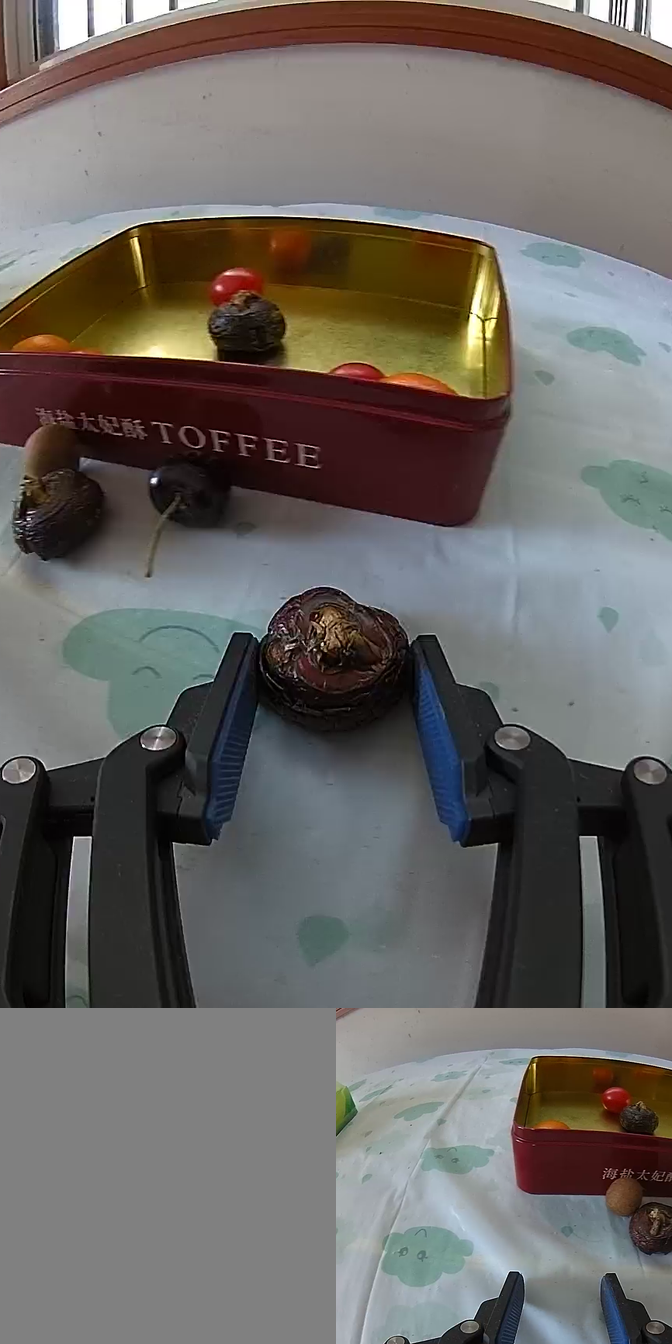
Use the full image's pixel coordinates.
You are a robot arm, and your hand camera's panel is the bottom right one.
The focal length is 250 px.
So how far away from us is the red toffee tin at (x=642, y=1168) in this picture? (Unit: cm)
15

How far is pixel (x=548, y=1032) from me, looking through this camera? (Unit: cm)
56

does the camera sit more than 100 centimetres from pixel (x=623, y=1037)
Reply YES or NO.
NO

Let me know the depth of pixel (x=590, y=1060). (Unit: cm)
27

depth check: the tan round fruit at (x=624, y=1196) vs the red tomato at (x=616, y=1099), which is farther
red tomato

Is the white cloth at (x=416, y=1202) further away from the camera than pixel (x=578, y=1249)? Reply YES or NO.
YES

